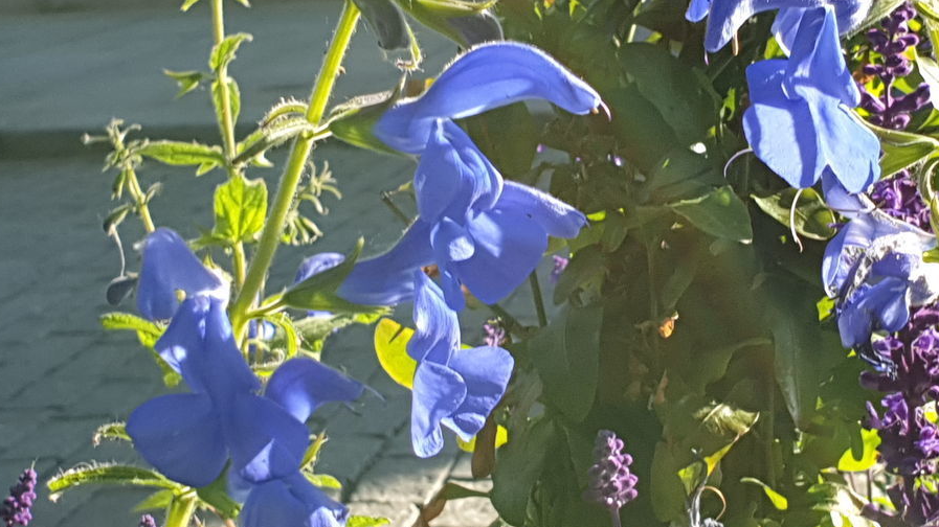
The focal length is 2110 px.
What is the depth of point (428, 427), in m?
0.372
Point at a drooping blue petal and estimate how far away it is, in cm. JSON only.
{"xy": [485, 92], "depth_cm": 38.1}
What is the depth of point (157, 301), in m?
0.390
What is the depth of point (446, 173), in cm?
36.5
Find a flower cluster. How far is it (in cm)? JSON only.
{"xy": [467, 231], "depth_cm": 38.1}
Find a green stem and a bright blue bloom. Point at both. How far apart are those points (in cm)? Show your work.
Green stem: at (293, 168), depth: about 38.1 cm
Bright blue bloom: at (465, 229), depth: about 37.8 cm
Difference across the image: about 3.3 cm
Depth difference = 38.1 - 37.8 = 0.3 cm
Total distance = sqrt(difference across the image^2 + depth difference^2) = sqrt(3.3^2 + 0.3^2) = 3.3 cm
